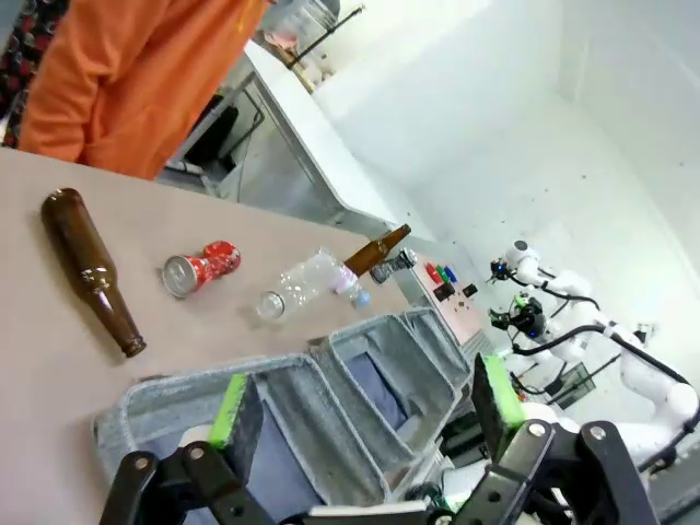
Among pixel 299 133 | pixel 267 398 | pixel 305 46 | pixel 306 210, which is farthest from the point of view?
pixel 305 46

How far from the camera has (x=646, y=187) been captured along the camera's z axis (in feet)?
9.363

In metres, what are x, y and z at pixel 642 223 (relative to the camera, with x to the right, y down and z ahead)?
(2.580, -0.397, 2.814)

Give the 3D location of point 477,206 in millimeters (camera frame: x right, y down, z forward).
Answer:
(1160, -569, 3463)

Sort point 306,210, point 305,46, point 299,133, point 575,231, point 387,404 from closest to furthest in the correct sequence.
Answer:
point 387,404
point 299,133
point 306,210
point 305,46
point 575,231

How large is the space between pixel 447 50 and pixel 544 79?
1.431m

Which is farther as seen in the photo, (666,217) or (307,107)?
(666,217)

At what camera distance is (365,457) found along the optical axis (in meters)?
0.450

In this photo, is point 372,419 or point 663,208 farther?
point 663,208

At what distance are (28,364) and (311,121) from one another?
1.638 meters

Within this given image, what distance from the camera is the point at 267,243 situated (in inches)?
29.38

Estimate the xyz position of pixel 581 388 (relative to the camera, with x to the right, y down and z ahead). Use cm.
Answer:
(197.8, 102.9, 288.8)

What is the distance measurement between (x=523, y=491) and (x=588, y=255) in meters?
3.598

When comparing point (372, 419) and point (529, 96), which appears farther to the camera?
point (529, 96)

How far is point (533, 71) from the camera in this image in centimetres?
272.4

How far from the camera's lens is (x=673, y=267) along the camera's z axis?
2672 mm

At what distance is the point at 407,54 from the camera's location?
79.27 inches

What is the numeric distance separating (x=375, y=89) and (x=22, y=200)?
2104 mm

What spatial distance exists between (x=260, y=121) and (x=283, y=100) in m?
1.290

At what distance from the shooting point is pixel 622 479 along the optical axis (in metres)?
0.067

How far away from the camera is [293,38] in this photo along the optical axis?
107.72 inches

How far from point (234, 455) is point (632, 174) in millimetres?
3884

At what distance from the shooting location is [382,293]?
3.573 ft
